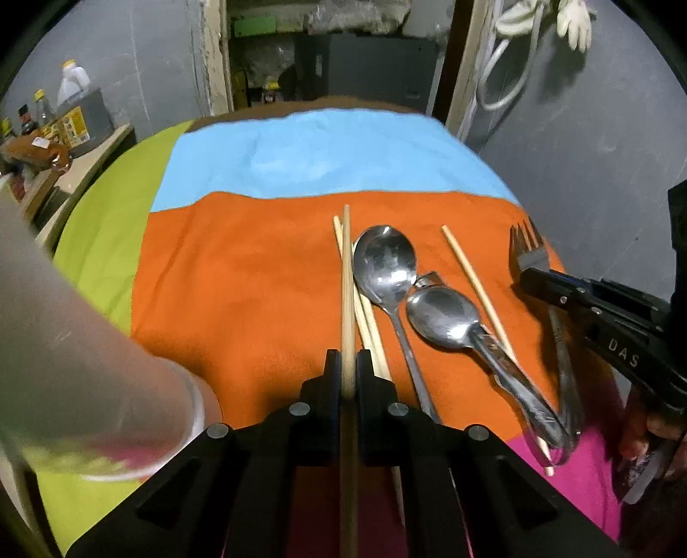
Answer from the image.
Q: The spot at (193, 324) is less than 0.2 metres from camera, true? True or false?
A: True
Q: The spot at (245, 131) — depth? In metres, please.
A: 0.231 metres
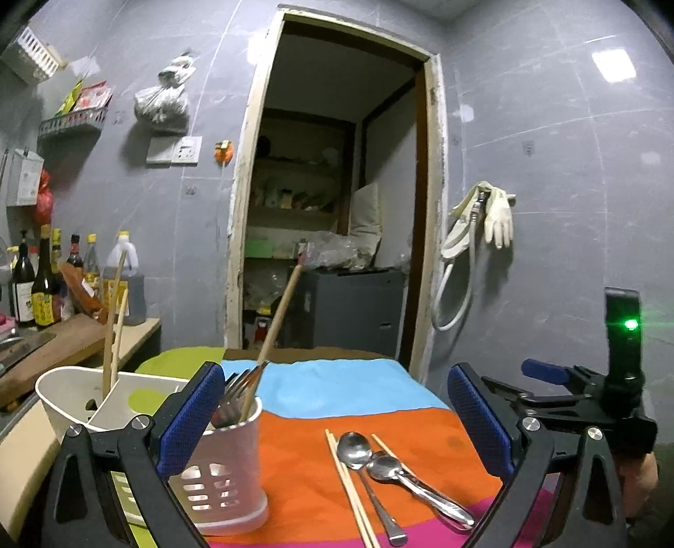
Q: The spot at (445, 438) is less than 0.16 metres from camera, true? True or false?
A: False
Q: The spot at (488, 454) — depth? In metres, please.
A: 0.063 metres
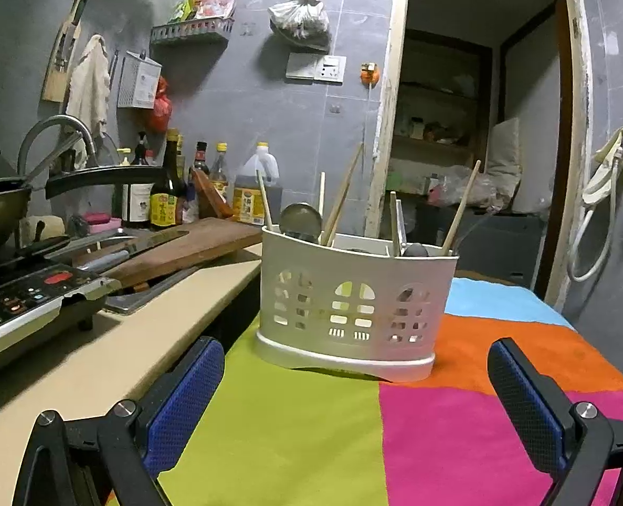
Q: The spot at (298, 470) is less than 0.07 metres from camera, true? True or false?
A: False
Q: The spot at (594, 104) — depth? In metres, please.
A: 0.712 metres
